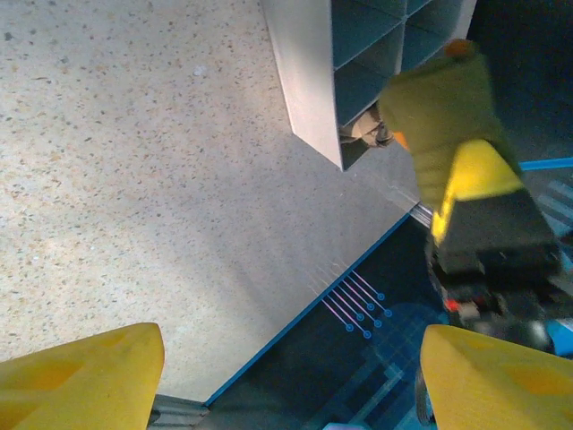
Query: Estimate the real-world distance between point column 345, row 76 and point column 84, row 98.
Result: 8.6 in
Query: In this image, which is closer: point column 345, row 76 or point column 84, row 98?
Result: Point column 84, row 98
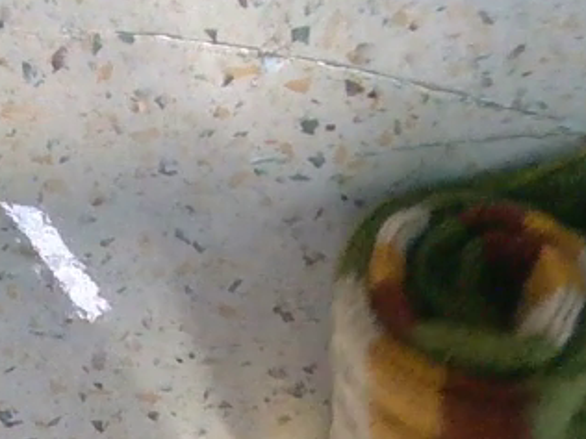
Query: Estimate the real-world distance between point column 319, row 352 and point column 69, row 113.
Result: 2.6 in
Query: In this image, which is closer: point column 149, row 238 or point column 319, row 352?
Result: Point column 149, row 238
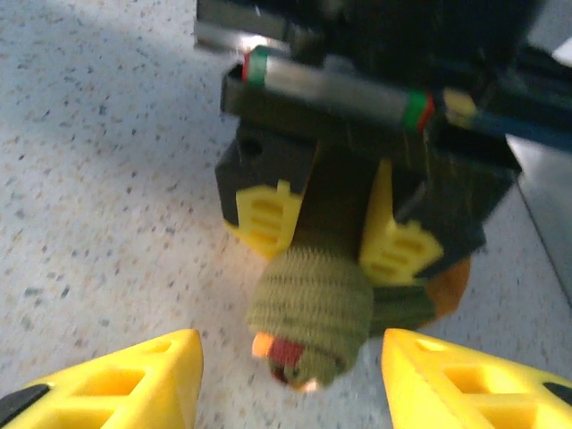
Query: Estimate the real-world distance between point column 317, row 302 and point column 325, row 40.
Result: 2.9 in
Query: In this image, which is closer: point column 57, row 179 or point column 147, row 76?
Result: Point column 57, row 179
